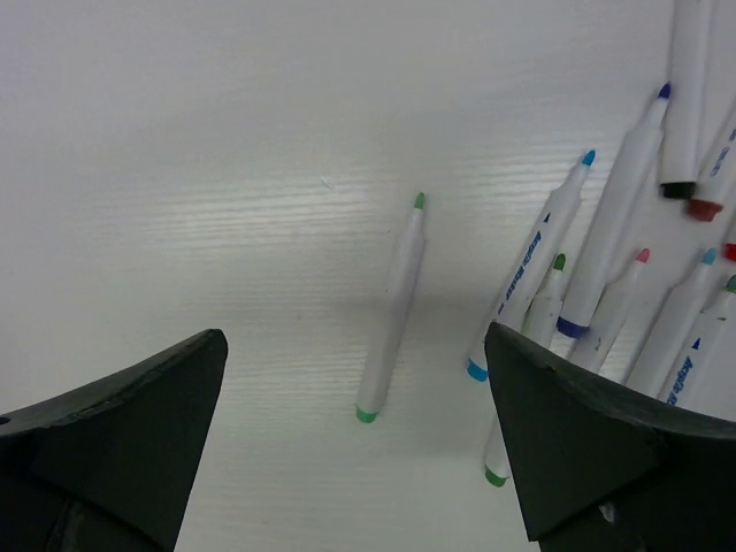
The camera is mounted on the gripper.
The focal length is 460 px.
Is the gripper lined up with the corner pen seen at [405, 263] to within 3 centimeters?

no

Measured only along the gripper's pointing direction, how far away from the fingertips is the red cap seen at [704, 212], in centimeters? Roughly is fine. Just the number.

6

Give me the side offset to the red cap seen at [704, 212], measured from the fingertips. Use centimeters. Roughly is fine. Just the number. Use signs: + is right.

15

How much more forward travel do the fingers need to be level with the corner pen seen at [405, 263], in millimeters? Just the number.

63

